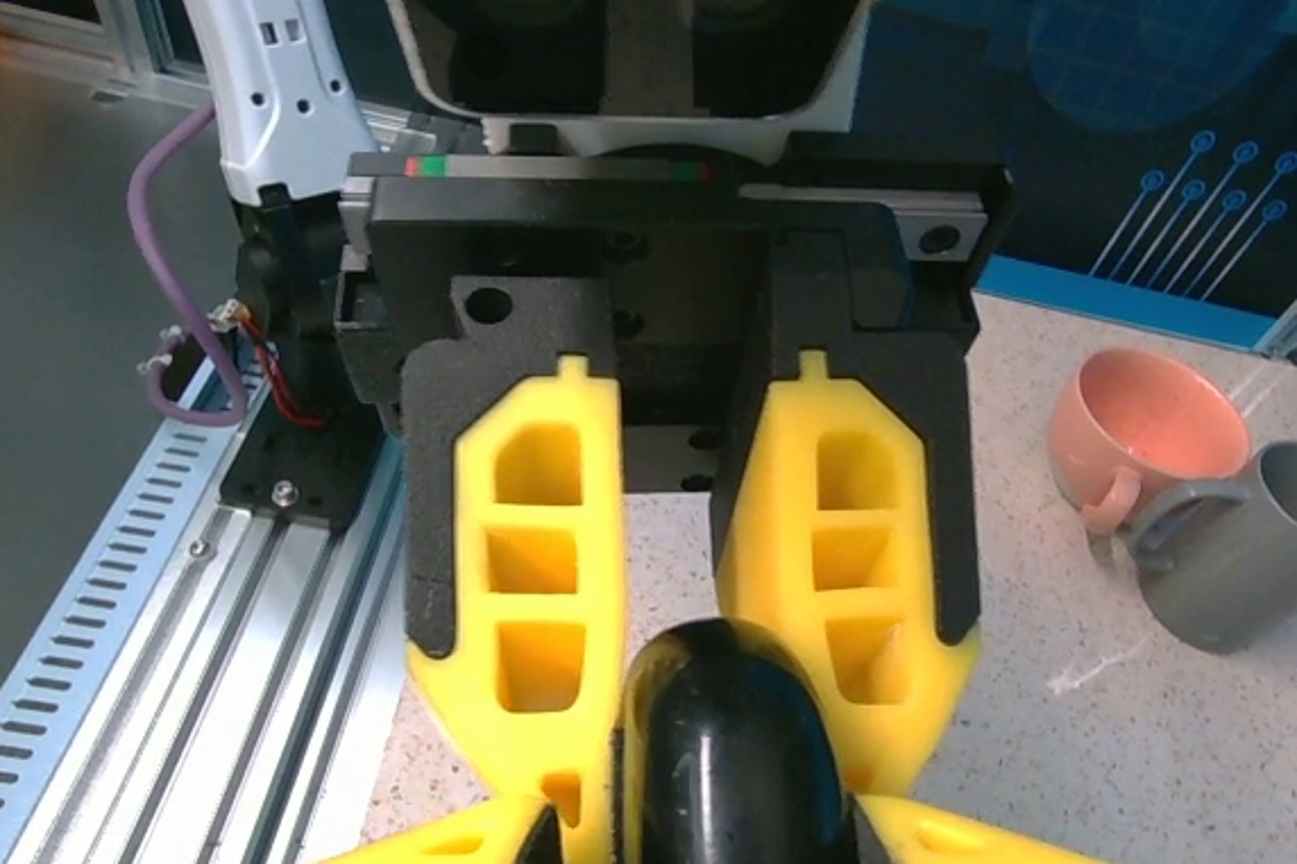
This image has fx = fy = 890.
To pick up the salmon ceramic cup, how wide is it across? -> Best guess: 122 millimeters.
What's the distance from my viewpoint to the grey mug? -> Somewhere near 494 millimeters.
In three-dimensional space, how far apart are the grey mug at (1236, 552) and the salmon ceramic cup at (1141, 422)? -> 143 millimeters
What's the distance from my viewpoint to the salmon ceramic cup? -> I'd estimate 609 millimeters.
